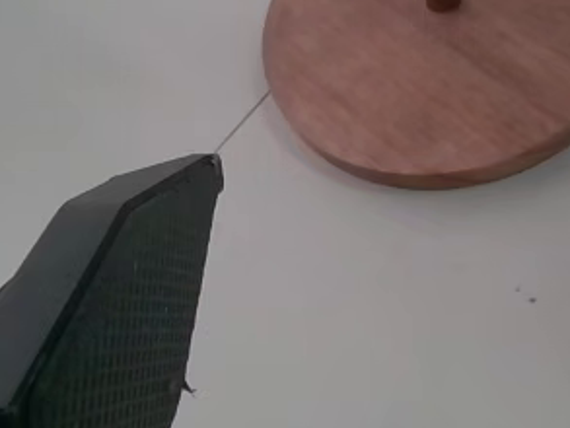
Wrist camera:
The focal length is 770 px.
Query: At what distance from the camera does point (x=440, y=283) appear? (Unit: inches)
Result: 8.6in
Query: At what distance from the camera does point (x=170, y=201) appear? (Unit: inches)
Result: 3.4in
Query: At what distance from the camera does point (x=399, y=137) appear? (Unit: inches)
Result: 9.2in
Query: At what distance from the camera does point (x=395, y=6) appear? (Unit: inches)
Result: 10.1in
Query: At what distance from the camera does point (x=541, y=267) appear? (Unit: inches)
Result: 8.2in
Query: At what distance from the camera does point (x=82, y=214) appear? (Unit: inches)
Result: 3.1in
